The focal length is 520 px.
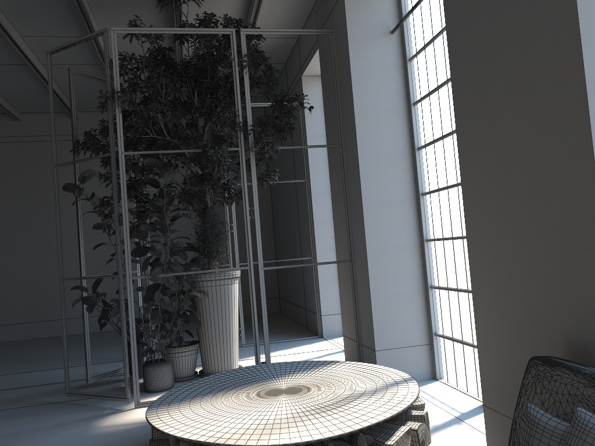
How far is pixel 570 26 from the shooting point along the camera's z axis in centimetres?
206

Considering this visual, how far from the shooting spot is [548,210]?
2.26m

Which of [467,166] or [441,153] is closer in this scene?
[467,166]

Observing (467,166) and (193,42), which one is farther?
(193,42)

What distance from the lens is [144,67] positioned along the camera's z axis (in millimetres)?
5212

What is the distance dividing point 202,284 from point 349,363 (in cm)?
210

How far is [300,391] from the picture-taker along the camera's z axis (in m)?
3.26

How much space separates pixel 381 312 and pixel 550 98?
2774 millimetres

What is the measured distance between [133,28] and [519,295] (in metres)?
4.00

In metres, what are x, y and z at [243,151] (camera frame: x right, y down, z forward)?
(-0.50, -0.67, 4.83)

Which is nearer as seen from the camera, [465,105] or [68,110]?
[465,105]

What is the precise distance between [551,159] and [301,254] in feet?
20.2

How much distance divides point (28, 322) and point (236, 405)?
8179 millimetres

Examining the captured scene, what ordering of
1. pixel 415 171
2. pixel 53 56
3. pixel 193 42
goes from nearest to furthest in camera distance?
1. pixel 415 171
2. pixel 193 42
3. pixel 53 56

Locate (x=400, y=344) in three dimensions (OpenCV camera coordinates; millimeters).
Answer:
(921, 1088, 4626)

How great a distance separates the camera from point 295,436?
2.51 meters

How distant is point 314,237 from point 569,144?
210 inches

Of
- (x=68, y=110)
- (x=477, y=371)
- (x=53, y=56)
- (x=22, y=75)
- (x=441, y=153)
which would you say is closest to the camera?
(x=477, y=371)

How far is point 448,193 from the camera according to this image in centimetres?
424

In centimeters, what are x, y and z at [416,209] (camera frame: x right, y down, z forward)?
(110, -12, 475)

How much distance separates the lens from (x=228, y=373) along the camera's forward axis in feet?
12.8

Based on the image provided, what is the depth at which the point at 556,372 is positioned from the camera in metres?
2.02

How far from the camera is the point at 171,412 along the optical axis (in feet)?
9.95
